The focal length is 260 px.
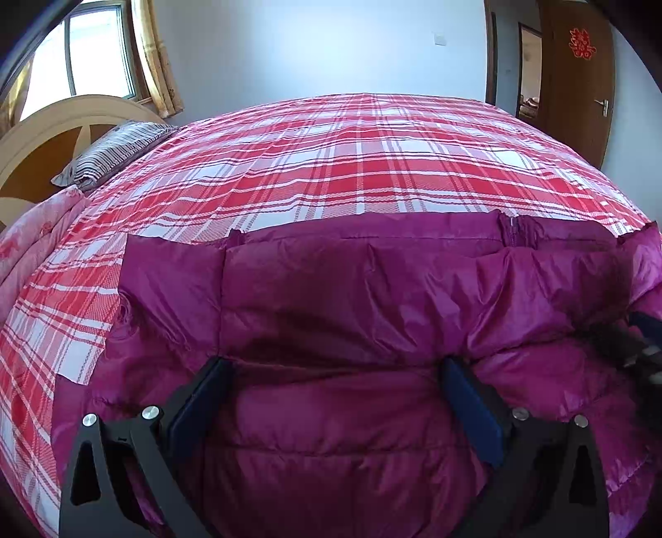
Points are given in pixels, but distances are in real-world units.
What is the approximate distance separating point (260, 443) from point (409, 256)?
106 mm

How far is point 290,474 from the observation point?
80mm

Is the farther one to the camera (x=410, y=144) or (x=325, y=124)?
(x=325, y=124)

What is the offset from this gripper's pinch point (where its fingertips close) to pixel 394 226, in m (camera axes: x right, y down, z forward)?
(0.036, -0.070, 0.016)

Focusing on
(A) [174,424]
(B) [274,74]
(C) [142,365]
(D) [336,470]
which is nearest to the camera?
(A) [174,424]

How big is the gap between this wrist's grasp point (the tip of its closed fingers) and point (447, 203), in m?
0.19

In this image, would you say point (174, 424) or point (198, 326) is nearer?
point (174, 424)

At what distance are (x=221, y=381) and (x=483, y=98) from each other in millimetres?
2408

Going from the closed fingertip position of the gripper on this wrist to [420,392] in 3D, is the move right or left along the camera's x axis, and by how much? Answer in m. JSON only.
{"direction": "right", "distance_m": 0.039}

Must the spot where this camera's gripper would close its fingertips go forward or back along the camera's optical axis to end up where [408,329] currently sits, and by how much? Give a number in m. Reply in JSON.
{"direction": "back", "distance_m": 0.022}

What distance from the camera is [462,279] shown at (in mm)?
107

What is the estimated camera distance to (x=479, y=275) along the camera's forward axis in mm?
109

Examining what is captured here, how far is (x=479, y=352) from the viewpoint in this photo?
10.5cm

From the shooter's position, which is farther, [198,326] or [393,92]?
[393,92]

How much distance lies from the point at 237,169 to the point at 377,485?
0.40 meters

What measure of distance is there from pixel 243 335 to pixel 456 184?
266 mm

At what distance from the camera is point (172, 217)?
269 mm

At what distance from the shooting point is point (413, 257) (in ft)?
0.37

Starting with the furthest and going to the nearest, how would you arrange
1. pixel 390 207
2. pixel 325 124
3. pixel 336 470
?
pixel 325 124, pixel 390 207, pixel 336 470

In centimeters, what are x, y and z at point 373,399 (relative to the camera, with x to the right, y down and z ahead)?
(1.7, 4.9, 10.0)

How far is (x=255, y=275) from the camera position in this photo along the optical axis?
0.398 feet

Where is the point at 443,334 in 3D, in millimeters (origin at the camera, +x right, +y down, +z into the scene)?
(50, 23, 107)

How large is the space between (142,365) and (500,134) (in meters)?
0.70

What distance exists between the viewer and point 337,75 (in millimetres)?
1429

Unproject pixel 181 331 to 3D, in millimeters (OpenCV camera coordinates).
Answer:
(-84, 26, 121)

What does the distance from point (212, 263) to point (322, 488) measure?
0.12 metres

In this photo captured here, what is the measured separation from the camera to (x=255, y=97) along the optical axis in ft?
5.06
